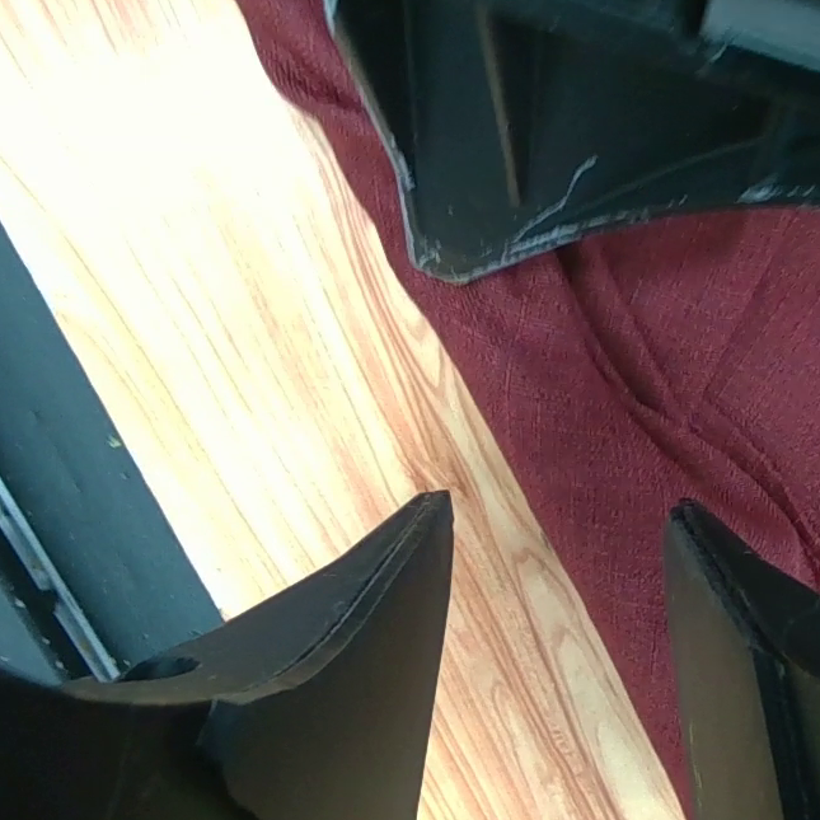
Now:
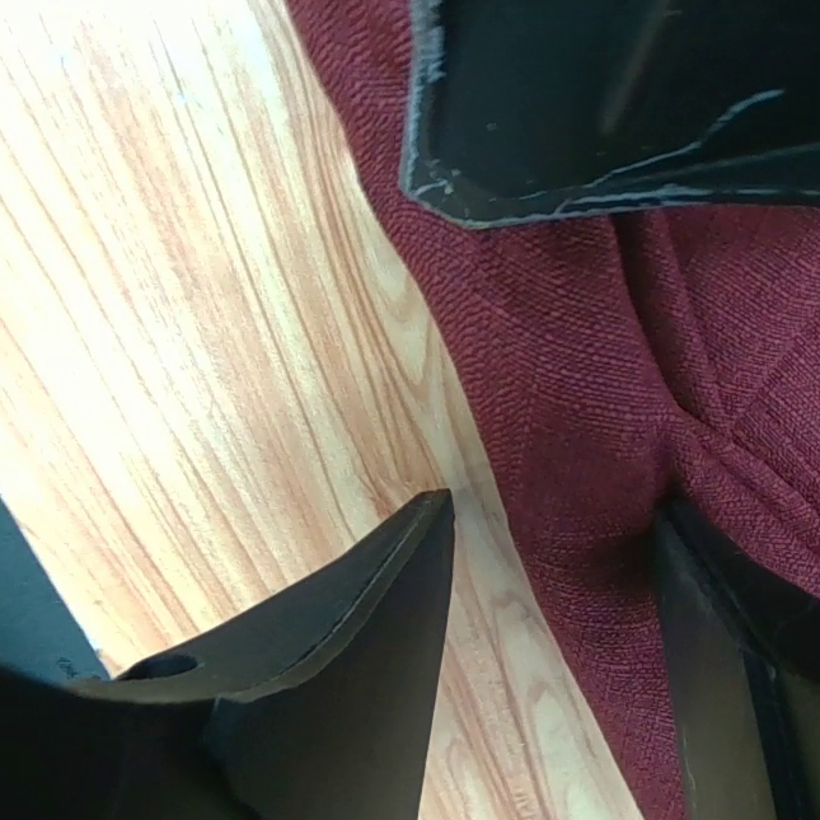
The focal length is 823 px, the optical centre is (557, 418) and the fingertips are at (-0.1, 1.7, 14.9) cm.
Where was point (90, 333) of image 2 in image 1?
[207, 366]
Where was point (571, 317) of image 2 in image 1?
[540, 339]
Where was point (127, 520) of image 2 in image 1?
[239, 507]
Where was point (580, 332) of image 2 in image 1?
[550, 350]
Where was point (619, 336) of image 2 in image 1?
[582, 351]
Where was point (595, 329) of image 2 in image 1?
[562, 347]
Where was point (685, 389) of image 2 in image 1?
[643, 390]
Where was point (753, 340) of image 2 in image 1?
[690, 349]
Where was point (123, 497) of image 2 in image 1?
[235, 489]
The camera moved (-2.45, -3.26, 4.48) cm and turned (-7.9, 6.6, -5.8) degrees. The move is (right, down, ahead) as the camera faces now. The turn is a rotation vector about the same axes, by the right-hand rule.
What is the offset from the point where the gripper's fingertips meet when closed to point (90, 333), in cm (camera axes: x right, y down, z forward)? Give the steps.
Same point in image 1: (207, 366)
Lens distortion: small
Without the rotation = (207, 366) rotated by (7.9, -6.6, 5.8) degrees = (93, 200)
Disparity in y = 200 - 333 = -133 px
Pixels from centre = 200 - 418 = -218 px
Depth = (focal length * move down - pixels from centre * move ahead) / disparity = (823 * (-3.26) - (-218) * 4.48) / (-133) = (-2682.98 - (-976.64)) / (-133) = -1706.34 / (-133) = 12.8 cm
Right of the camera = (x - centre x) * depth / focal length = (90 - 557) * 12.8 / 823 = -7.3 cm
Down from the camera = (y - centre y) * depth / focal length = (333 - 418) * 12.8 / 823 = -1.3 cm
From the fingertips = (right, down, depth) - fingertips = (-7.3, -1.3, 12.8) - (-0.1, 1.7, 14.9) = (-7.2, -3.0, -2.1) cm
If I closed now, would that point be between the fingertips? no
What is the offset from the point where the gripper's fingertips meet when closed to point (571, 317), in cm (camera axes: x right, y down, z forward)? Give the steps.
Same point in image 1: (540, 339)
Lens distortion: small
Without the rotation = (540, 339) rotated by (7.9, -6.6, 5.8) degrees = (457, 215)
Disparity in x = 457 - 571 = -114 px
Pixels from centre = 457 - 557 = -100 px
Depth = (focal length * move right - pixels from centre * move ahead) / disparity = (823 * (-2.45) - (-100) * 4.48) / (-114) = (-2016.35 - (-448)) / (-114) = -1568.35 / (-114) = 13.8 cm
Right of the camera = (x - centre x) * depth / focal length = (571 - 557) * 13.8 / 823 = 0.2 cm
Down from the camera = (y - centre y) * depth / focal length = (317 - 418) * 13.8 / 823 = -1.7 cm
From the fingertips = (right, down, depth) - fingertips = (0.2, -1.7, 13.8) - (-0.1, 1.7, 14.9) = (0.3, -3.4, -1.1) cm
If I closed now, would that point be between the fingertips? no
